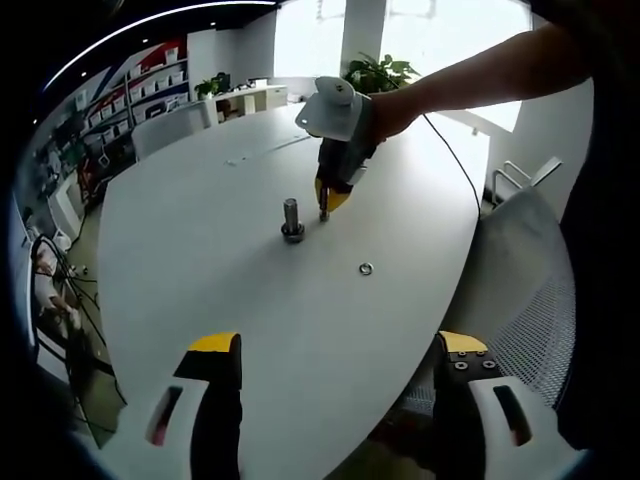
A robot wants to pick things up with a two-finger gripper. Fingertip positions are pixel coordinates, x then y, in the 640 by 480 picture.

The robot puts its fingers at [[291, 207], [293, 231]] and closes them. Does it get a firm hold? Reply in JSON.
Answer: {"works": true}

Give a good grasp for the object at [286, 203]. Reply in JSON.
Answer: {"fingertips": [[277, 222], [305, 217]]}

